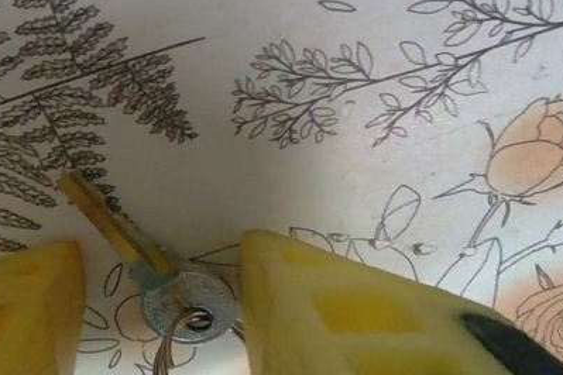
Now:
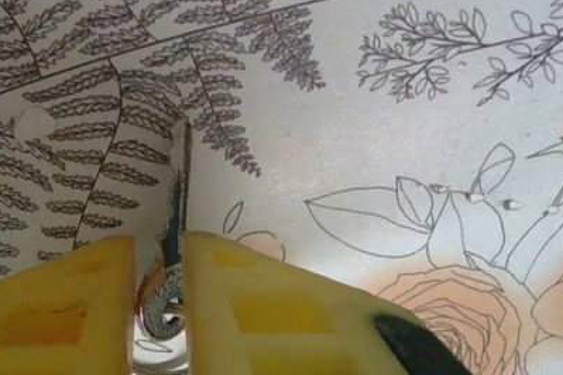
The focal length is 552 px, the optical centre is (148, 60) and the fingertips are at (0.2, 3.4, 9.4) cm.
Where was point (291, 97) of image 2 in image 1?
[161, 151]
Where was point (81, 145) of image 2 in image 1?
out of view
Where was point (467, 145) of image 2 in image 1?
[366, 190]
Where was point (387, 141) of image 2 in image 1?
[274, 191]
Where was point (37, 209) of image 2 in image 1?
out of view
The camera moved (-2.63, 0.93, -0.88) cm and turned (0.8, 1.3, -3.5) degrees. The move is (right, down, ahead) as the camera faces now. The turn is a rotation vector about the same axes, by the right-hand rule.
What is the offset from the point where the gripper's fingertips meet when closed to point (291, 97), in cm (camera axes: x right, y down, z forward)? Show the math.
Match in image 1: (161, 151)
Lens distortion: small
Corrected for the turn = (161, 151) rotated by (-0.8, -1.3, 3.5) degrees = (143, 159)
Shift in x = 143 - 291 = -148 px
Pixels from centre = 143 - 148 = -5 px
Depth = (focal length * move right - pixels from centre * move ahead) / shift = (552 * (-2.63) - (-5) * (-0.88)) / (-148) = (-1451.76 - 4.4) / (-148) = -1456.16 / (-148) = 9.8 cm
Right of the camera = (x - centre x) * depth / focal length = (291 - 148) * 9.8 / 552 = 2.5 cm
Down from the camera = (y - centre y) * depth / focal length = (97 - 60) * 9.8 / 552 = 0.7 cm
From the fingertips = (right, down, depth) - fingertips = (2.5, 0.7, 9.8) - (0.2, 3.4, 9.4) = (2.3, -2.7, 0.4) cm
Between the fingers? no
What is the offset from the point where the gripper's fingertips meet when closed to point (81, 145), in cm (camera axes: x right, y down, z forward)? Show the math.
Match in image 1: out of view, so can't triangulate
Depth: about 9.8 cm
Right of the camera = (x - centre x) * depth / focal length = (81 - 148) * 9.8 / 552 = -1.2 cm
Down from the camera = (y - centre y) * depth / focal length = (145 - 60) * 9.8 / 552 = 1.5 cm
From the fingertips = (right, down, depth) - fingertips = (-1.2, 1.5, 9.8) - (0.2, 3.4, 9.4) = (-1.4, -1.9, 0.4) cm
Between the fingers? maybe
